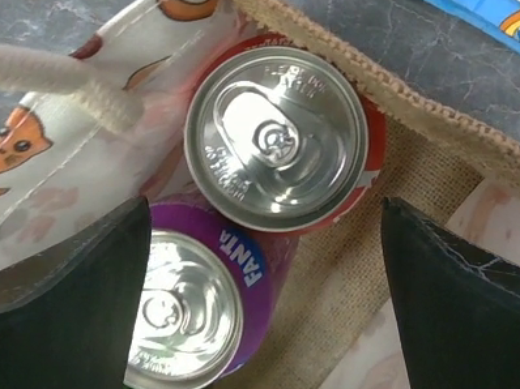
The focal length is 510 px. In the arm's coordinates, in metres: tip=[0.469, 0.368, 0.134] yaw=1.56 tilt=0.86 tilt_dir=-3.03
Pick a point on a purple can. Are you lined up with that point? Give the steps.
Purple can: pixel (216, 273)
Where the gripper would land, going straight down: (264, 213)
Error right in the picture: about -0.016 m
Error up in the picture: about -0.018 m
Picture right, in the arm's axes = (cos(yaw), sin(yaw)) = (cos(1.56), sin(1.56)) = (0.011, 1.000)
Picture up, in the arm's axes = (-sin(yaw), cos(yaw)) = (-1.000, 0.011)
Move = error right * picture right + error up * picture up = -0.016 * (0.011, 1.000) + (-0.018) * (-1.000, 0.011) = (0.018, -0.016) m
New position = tip + move = (0.469, 0.368) + (0.018, -0.016) = (0.487, 0.352) m
Distance to move = sqrt(0.018^2 + (-0.016)^2) = 0.024 m
Lined up (within 0.02 m)? 0.024 >= 0.02, so no
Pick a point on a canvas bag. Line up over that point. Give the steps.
Canvas bag: pixel (156, 47)
Where the gripper would land, going straight down: (264, 213)
Error right in the picture: about -0.024 m
Error up in the picture: about 0.046 m
Picture right, in the arm's axes = (cos(yaw), sin(yaw)) = (cos(1.56), sin(1.56)) = (0.011, 1.000)
Picture up, in the arm's axes = (-sin(yaw), cos(yaw)) = (-1.000, 0.011)
Move = error right * picture right + error up * picture up = -0.024 * (0.011, 1.000) + 0.046 * (-1.000, 0.011) = (-0.046, -0.023) m
New position = tip + move = (0.469, 0.368) + (-0.046, -0.023) = (0.423, 0.345) m
Distance to move = sqrt((-0.046)^2 + (-0.023)^2) = 0.051 m
Lined up before moving (within 0.02 m)? 0.051 >= 0.02, so no
